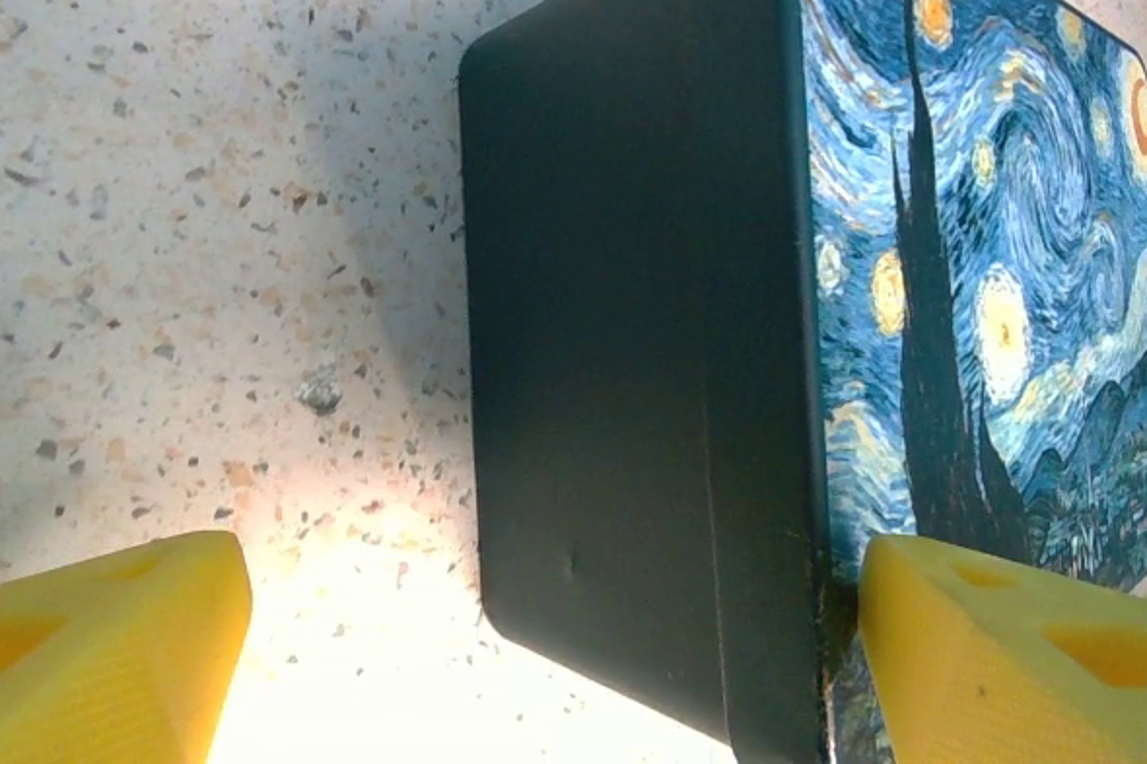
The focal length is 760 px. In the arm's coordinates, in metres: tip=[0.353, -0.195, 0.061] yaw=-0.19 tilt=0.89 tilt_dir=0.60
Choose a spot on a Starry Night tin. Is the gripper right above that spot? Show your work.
Starry Night tin: pixel (813, 234)
Spot straight below the gripper: (359, 518)
Error right in the picture: about 0.020 m
Error up in the picture: about 0.041 m
Picture right, in the arm's axes = (cos(yaw), sin(yaw)) = (cos(-0.19), sin(-0.19)) = (0.982, -0.189)
Picture up, in the arm's axes = (-sin(yaw), cos(yaw)) = (0.189, 0.982)
Move = error right * picture right + error up * picture up = 0.020 * (0.982, -0.189) + 0.041 * (0.189, 0.982) = (0.027, 0.036) m
Goal = tip + move = (0.353, -0.195) + (0.027, 0.036) = (0.380, -0.159) m
Distance to move = sqrt(0.027^2 + 0.036^2) = 0.045 m
Lined up (within 0.02 m)? 0.045 >= 0.02, so no
